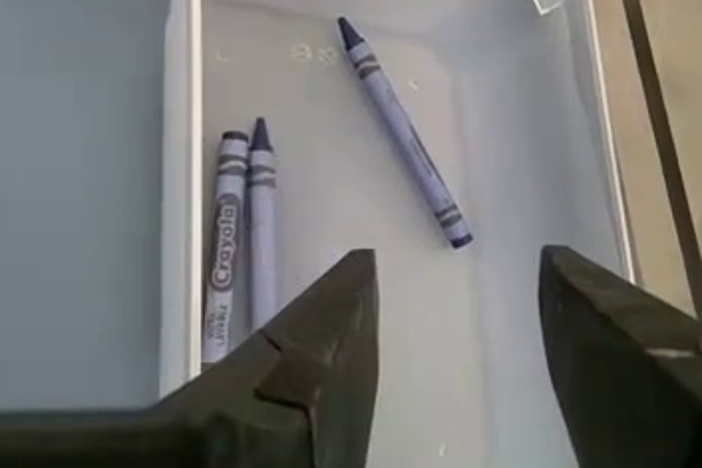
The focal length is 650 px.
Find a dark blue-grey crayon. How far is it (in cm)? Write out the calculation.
Pixel: (358, 48)
Opposite edges: (340, 17), (462, 243)
Size in pixels = sqrt((462 - 340)^2 + (243 - 17)^2) = 257 px
Real size ≈ 9.1 cm
Distance = focal length * real size / size in pixels = 650 * 9.1 / 257 = 23.0 cm
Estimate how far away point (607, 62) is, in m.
1.650
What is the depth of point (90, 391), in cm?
17.0
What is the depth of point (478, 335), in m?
0.230
